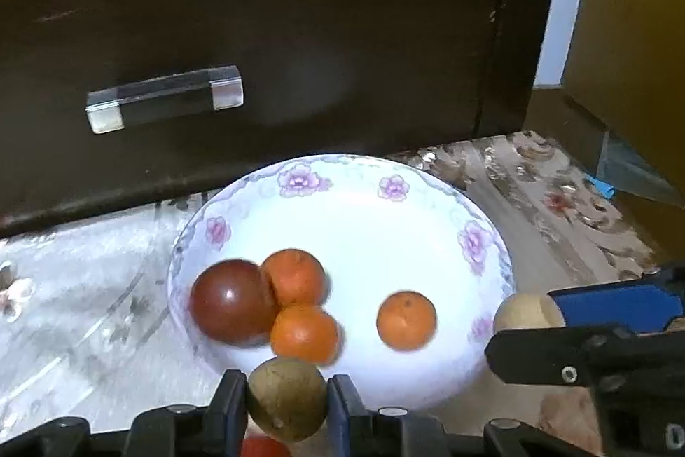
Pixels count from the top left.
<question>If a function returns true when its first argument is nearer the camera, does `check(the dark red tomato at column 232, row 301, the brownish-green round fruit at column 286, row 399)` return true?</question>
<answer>No.</answer>
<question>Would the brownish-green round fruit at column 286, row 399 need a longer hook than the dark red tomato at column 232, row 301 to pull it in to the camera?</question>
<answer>No.</answer>
